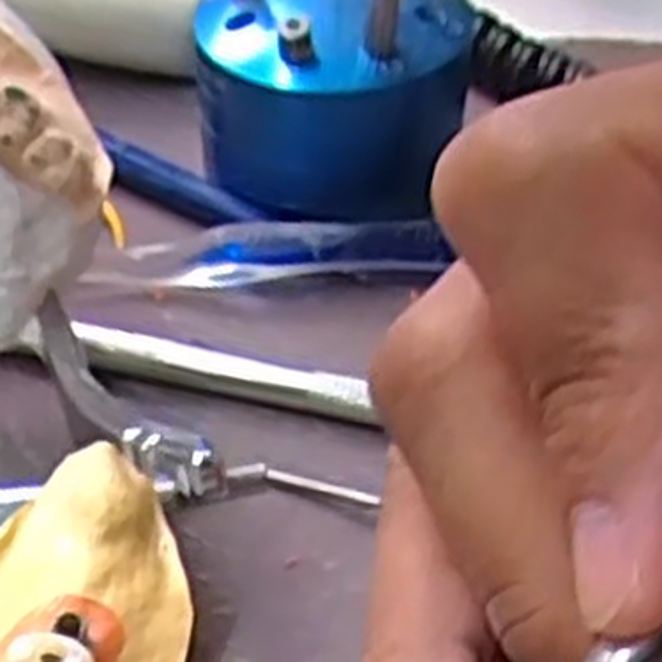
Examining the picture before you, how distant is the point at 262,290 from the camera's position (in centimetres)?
28.2

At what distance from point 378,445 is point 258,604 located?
42 mm

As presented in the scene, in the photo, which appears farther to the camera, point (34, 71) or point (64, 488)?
point (34, 71)

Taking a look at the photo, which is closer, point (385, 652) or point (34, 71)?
point (385, 652)

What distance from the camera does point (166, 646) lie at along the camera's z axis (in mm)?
147

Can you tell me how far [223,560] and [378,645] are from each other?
9.1 cm

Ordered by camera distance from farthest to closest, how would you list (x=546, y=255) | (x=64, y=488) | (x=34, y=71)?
(x=34, y=71)
(x=64, y=488)
(x=546, y=255)

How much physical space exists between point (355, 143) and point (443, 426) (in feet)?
0.510

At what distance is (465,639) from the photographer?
140 mm

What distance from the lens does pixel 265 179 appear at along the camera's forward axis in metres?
0.291

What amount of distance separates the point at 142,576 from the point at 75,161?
89mm

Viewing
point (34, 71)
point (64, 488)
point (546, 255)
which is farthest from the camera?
point (34, 71)

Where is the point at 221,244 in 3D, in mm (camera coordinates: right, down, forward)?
(-23, -18, 279)

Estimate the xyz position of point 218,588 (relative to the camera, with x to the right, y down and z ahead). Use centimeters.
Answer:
(-1.9, 4.4, 22.4)

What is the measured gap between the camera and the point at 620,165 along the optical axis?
0.409 feet

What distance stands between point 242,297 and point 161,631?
0.140 m

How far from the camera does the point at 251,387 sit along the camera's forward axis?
255 millimetres

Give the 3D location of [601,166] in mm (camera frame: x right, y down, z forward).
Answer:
(24, -15, 125)

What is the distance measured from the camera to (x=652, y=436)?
12.0 centimetres

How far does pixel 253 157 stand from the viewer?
29.0 cm

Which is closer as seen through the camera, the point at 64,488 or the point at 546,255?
the point at 546,255

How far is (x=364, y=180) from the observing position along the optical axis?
0.291 meters
